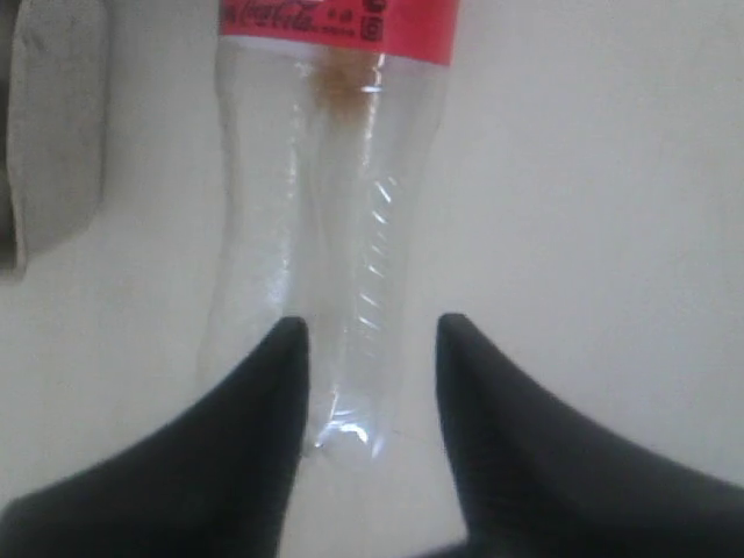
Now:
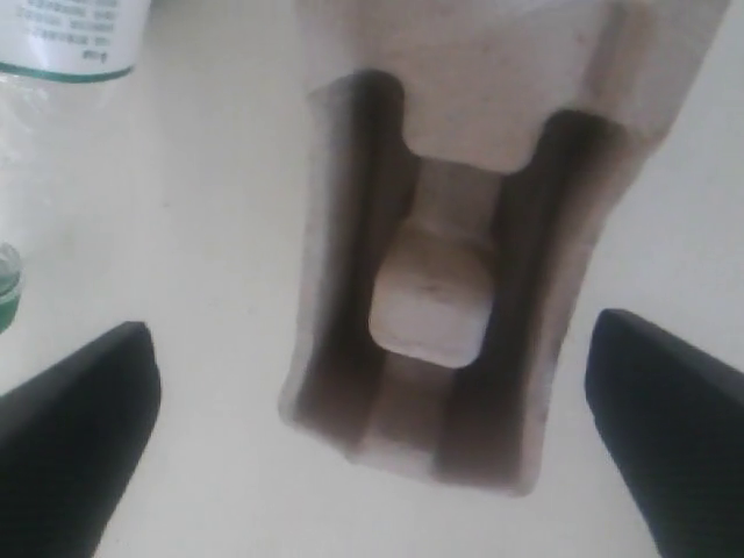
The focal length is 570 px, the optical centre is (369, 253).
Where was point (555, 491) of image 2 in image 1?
[161, 358]
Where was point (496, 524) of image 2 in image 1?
[119, 401]
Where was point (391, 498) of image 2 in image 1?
[24, 387]
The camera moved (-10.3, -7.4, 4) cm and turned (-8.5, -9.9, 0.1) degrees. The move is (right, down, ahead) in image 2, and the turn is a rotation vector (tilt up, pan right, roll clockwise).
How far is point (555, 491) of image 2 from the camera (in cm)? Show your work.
Match in image 1: (161, 358)
Lens distortion: small
Without the rotation = (161, 358) rotated by (8.5, 9.9, -0.1) degrees = (270, 270)
Parallax in x = 270 - 555 = -285 px
Pixels from centre = 270 - 369 = -99 px
Depth = (focal length * move right - pixels from centre * move ahead) / parallax = (570 * (-10.3) - (-99) * 4) / (-285) = (-5871 - (-396)) / (-285) = -5475 / (-285) = 19.2 cm
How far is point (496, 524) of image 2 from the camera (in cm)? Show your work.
Match in image 1: (119, 401)
Lens distortion: small
Without the rotation = (119, 401) rotated by (8.5, 9.9, -0.1) degrees = (234, 308)
Parallax in x = 234 - 496 = -262 px
Pixels from centre = 234 - 369 = -135 px
Depth = (focal length * move right - pixels from centre * move ahead) / parallax = (570 * (-10.3) - (-135) * 4) / (-262) = (-5871 - (-540)) / (-262) = -5331 / (-262) = 20.3 cm
